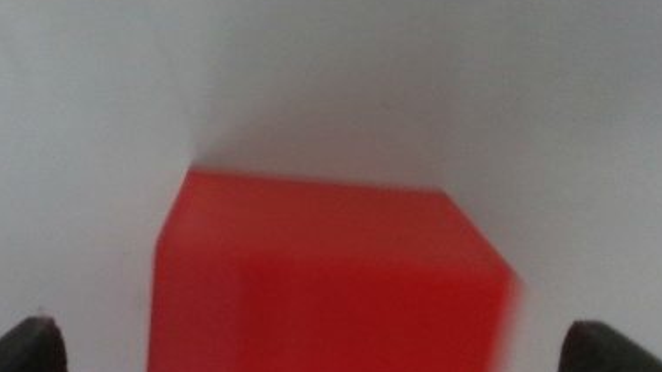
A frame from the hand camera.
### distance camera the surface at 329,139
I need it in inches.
5.6 in from the camera.

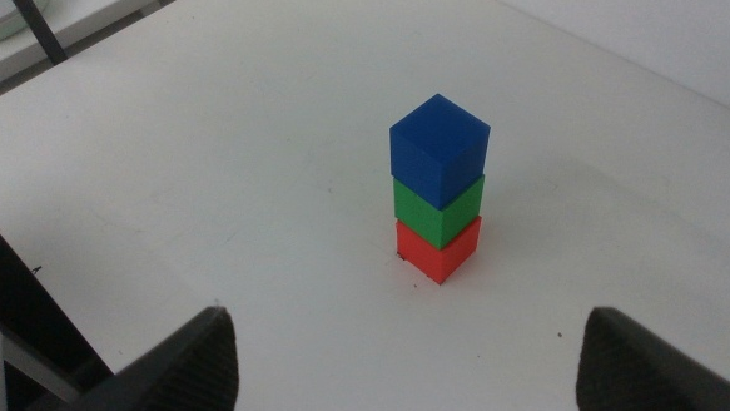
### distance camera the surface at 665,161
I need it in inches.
22.3 in from the camera.

